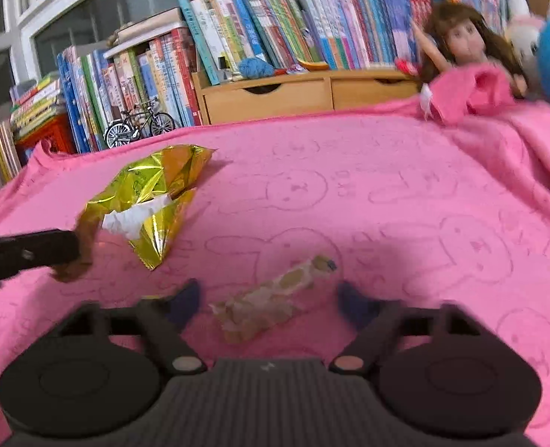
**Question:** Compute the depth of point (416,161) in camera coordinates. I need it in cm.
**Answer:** 28.6 centimetres

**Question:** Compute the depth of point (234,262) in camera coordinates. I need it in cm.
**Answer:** 20.1 centimetres

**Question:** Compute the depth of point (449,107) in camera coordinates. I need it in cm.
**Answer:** 31.8 centimetres

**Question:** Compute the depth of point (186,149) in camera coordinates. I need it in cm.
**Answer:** 27.0 centimetres

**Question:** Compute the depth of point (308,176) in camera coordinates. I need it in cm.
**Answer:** 29.1 centimetres

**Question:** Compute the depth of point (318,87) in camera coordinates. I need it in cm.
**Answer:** 47.5 centimetres

